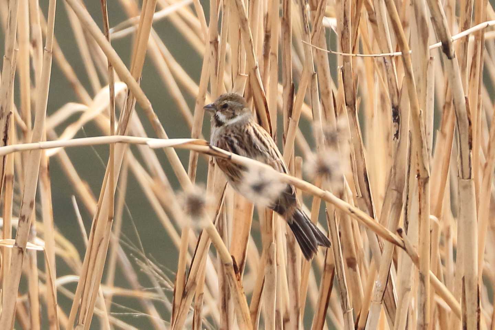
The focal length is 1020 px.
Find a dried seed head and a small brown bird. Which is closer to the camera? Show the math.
Dried seed head: at (261, 186), depth ≈ 67.2 cm
Small brown bird: at (263, 151), depth ≈ 83.4 cm
Comparison: 67.2 < 83.4
Answer: dried seed head
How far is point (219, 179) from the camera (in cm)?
76.3
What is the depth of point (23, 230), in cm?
71.8
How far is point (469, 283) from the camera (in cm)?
65.7
